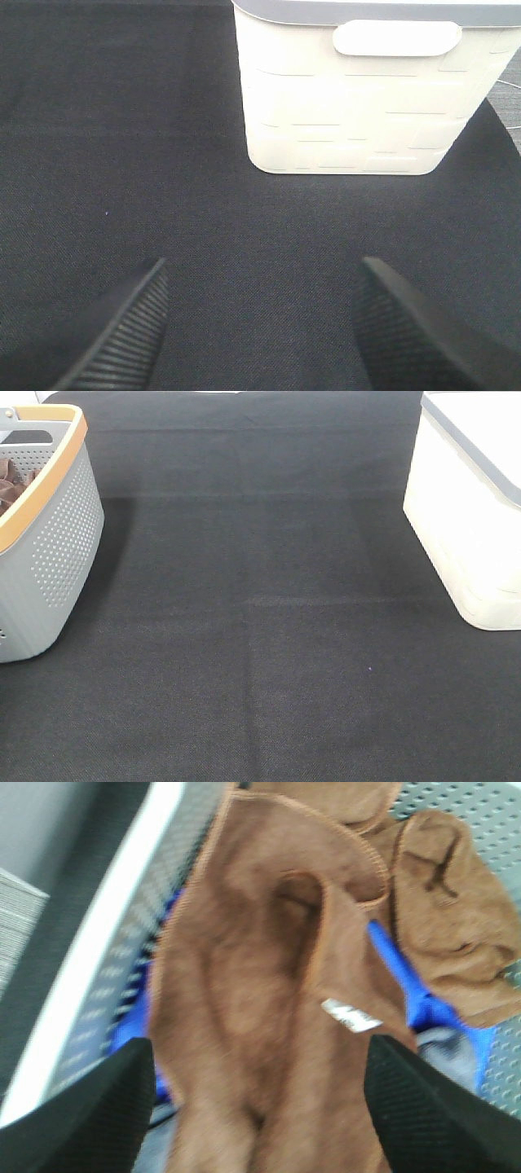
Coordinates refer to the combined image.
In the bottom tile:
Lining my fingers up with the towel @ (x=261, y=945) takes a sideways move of 0.1 in right.
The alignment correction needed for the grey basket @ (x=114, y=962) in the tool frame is 2.5 in left and 0.2 in up.
